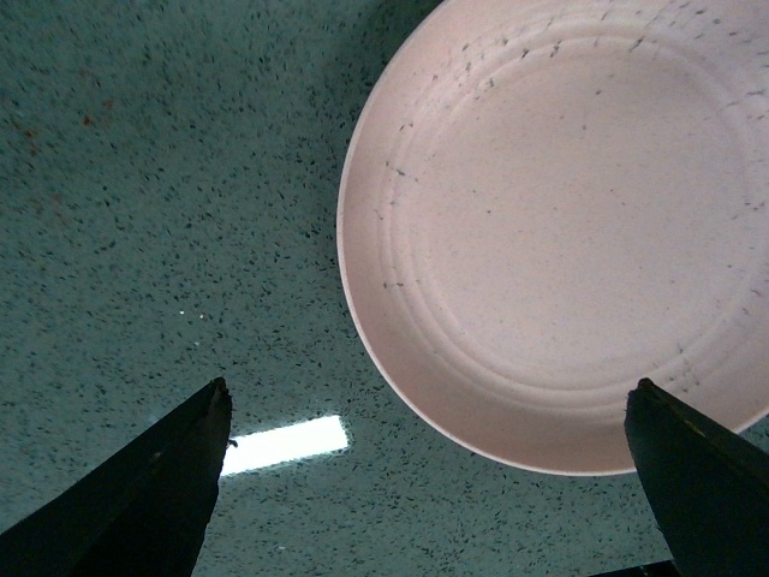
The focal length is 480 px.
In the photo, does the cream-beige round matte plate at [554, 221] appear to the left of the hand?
Nope

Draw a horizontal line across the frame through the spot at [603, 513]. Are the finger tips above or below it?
Above

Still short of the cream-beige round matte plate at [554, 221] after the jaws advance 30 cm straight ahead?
Nope

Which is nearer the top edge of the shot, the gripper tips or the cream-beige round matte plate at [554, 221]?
The cream-beige round matte plate at [554, 221]

